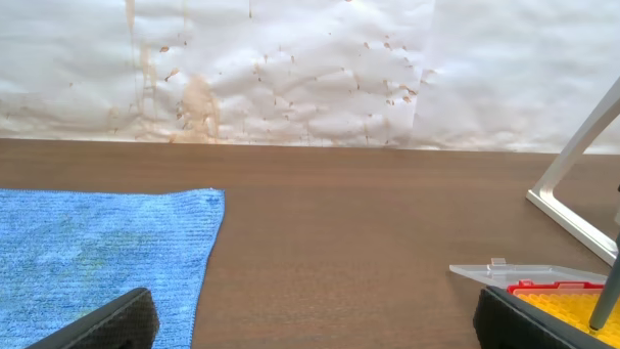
required lateral move for the yellow tip rack at <574, 306> = Right.
the yellow tip rack at <574, 306> along-axis offset from the gripper tips = 15.5 cm.
